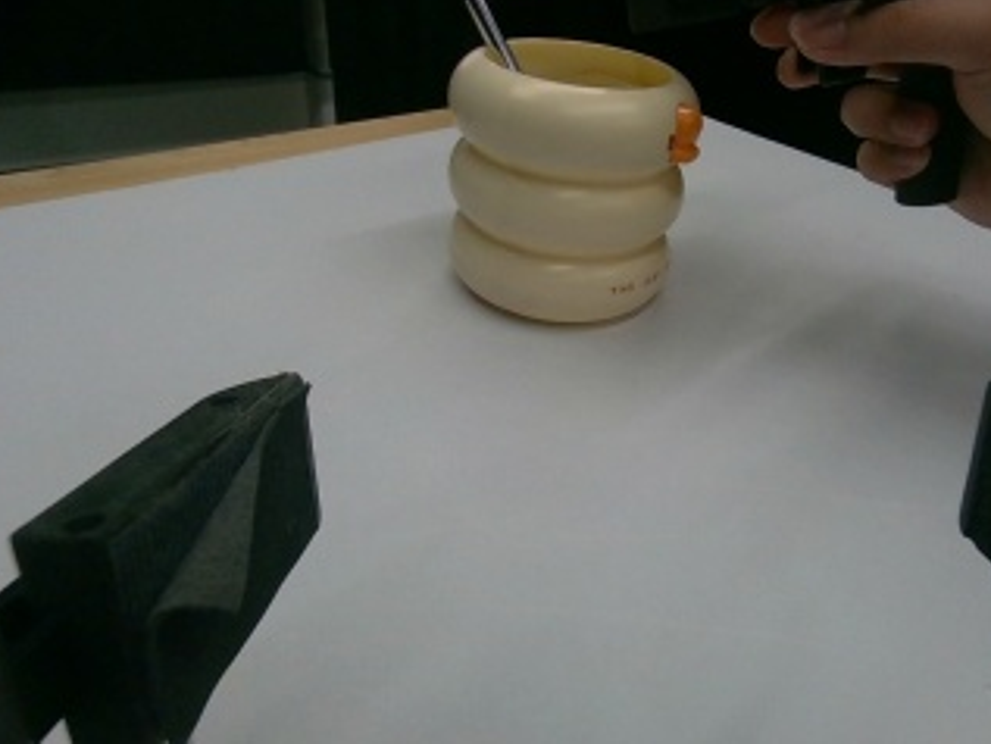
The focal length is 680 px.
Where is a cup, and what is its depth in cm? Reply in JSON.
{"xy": [579, 126], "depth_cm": 24.1}
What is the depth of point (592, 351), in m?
0.288
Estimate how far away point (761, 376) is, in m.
0.287
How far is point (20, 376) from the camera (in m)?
0.234
